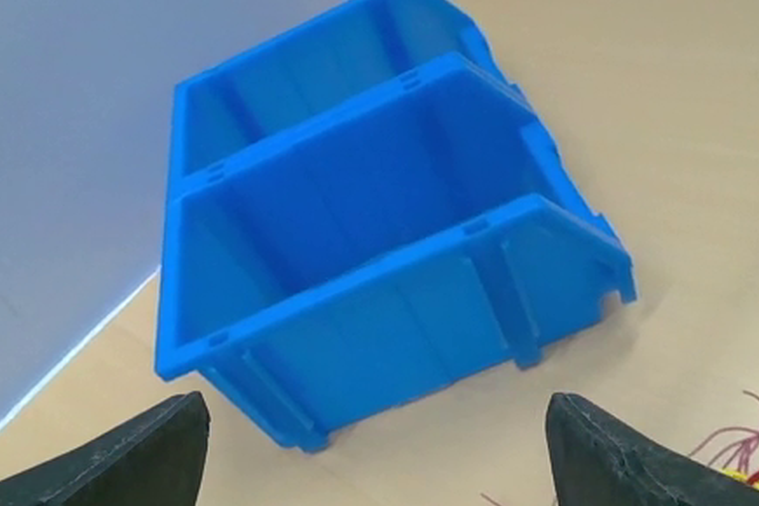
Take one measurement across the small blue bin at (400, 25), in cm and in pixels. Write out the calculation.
Physical size ≈ 24.4 cm
Edge pixels: (173, 125), (473, 20)
Size in the image = sqrt((473 - 173)^2 + (125 - 20)^2) = 318 px
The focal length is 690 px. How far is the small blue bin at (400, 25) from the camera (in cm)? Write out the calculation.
Distance from the camera = focal length * physical size / size in the image = 690 * 24.4 / 318 = 52.9 cm
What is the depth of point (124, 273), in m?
0.582
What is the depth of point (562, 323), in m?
0.382
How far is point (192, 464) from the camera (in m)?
0.138
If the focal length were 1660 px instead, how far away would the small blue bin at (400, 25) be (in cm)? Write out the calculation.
Distance from the camera = focal length * physical size / size in the image = 1660 * 24.4 / 318 = 127.4 cm
